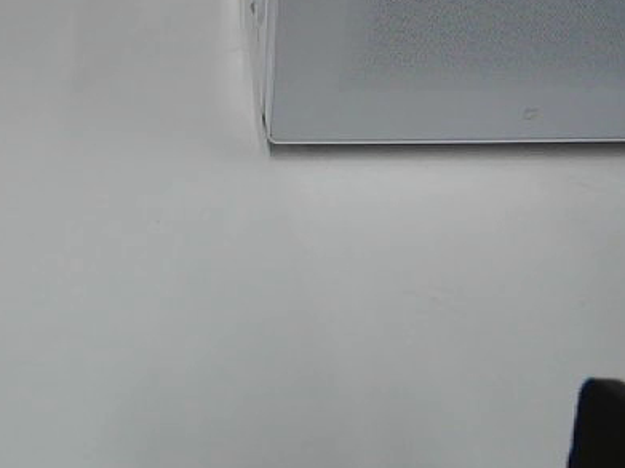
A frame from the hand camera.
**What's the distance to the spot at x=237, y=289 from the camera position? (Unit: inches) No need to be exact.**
17 in

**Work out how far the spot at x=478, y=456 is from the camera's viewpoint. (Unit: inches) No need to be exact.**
15 in

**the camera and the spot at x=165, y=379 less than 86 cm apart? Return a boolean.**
true

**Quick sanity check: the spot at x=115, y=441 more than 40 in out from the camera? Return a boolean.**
false

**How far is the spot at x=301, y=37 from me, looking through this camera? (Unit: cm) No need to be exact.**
44 cm

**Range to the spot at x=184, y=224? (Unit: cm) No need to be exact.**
47 cm

